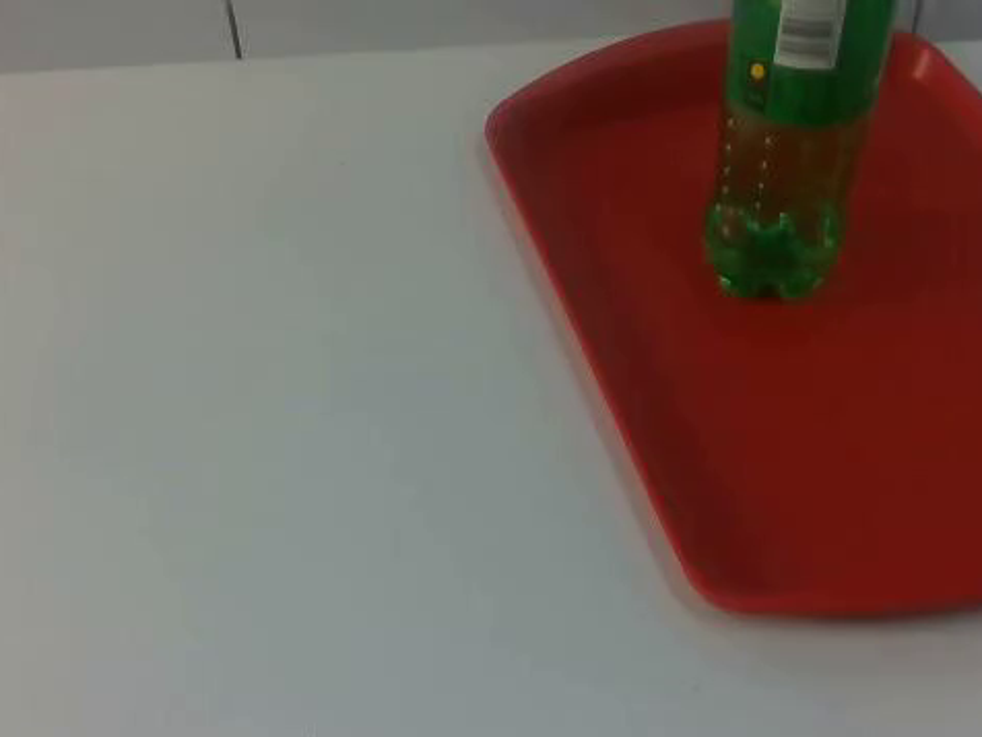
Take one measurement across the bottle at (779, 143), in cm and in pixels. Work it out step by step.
Actual size ~ 5.8 cm
Edge pixels: (720, 136), (859, 153)
Size in pixels = sqrt((859 - 720)**2 + (153 - 136)**2) = 140 px
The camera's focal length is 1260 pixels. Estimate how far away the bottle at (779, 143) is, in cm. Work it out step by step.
Depth = focal length * actual size / size in pixels = 1260 * 5.8 / 140 = 52.2 cm
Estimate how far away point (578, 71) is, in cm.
67.2
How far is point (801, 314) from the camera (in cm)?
58.0
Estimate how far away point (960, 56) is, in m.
0.72
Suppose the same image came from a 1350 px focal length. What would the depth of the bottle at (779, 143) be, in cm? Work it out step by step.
Depth = focal length * actual size / size in pixels = 1350 * 5.8 / 140 = 55.9 cm
